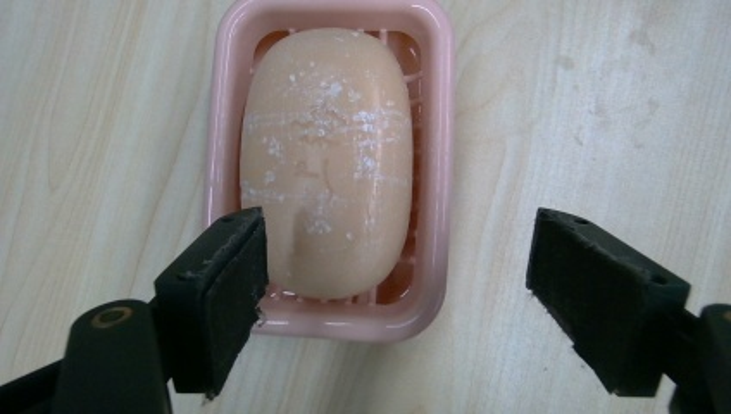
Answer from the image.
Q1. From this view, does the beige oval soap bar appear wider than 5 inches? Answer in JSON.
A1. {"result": false}

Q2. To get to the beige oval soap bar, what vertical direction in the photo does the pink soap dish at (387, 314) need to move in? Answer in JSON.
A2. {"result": "up"}

